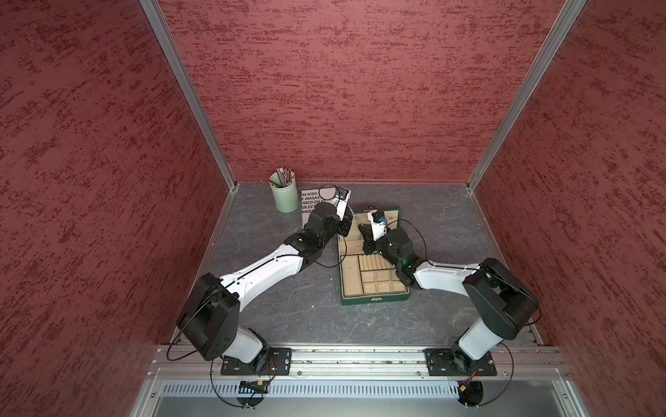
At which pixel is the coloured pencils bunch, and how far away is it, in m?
(285, 177), 1.063 m
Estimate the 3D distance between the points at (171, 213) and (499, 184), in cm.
126.3
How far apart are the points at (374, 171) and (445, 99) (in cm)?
42.8
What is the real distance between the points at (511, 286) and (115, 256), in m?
0.904
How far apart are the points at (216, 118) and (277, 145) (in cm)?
25.2
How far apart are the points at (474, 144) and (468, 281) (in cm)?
80.4
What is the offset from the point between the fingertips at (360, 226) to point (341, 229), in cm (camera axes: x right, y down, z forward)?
-6.6, 0.1, -13.5
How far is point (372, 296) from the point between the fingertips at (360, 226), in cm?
23.6
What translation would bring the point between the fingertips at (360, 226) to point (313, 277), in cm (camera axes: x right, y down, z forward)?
-16.9, 19.3, 4.4
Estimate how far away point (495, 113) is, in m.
0.987
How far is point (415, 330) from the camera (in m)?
0.817
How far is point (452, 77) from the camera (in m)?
0.874
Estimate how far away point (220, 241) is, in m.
1.028
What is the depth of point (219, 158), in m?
1.119
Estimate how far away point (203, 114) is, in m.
0.972
